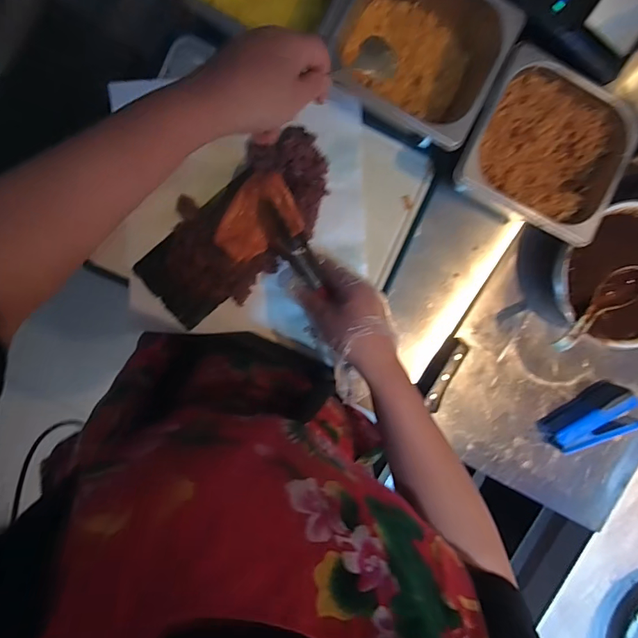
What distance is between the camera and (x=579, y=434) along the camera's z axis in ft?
1.938

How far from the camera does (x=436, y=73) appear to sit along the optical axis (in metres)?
0.485

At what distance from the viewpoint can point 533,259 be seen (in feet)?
1.822

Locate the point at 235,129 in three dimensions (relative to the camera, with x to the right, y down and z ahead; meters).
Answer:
(-0.062, -0.141, 0.297)

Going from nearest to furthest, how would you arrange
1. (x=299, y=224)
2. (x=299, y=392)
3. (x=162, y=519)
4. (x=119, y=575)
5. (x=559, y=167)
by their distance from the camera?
1. (x=119, y=575)
2. (x=162, y=519)
3. (x=299, y=392)
4. (x=299, y=224)
5. (x=559, y=167)

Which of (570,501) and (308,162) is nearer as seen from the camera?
(308,162)

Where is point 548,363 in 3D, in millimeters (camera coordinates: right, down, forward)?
(316, 60, 596)

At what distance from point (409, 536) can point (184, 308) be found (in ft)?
1.139

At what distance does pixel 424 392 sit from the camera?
1.810 ft

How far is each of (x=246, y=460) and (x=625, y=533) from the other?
0.693 meters

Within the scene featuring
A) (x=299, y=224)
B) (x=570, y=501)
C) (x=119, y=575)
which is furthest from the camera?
(x=570, y=501)

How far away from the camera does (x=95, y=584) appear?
0.541 ft

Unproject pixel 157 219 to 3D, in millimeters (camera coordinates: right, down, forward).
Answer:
(-193, -119, 477)

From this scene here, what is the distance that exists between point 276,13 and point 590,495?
0.763 meters

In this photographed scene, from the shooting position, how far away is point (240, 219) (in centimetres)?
47.2

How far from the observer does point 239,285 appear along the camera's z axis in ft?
1.635

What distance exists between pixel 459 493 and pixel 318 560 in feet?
0.812

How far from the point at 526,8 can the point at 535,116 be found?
110 mm

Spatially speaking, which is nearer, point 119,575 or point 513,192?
point 119,575

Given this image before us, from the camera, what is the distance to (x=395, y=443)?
0.414 m

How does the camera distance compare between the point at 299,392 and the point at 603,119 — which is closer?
the point at 299,392

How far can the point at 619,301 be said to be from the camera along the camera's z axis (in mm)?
556

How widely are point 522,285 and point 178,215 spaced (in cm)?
45.5
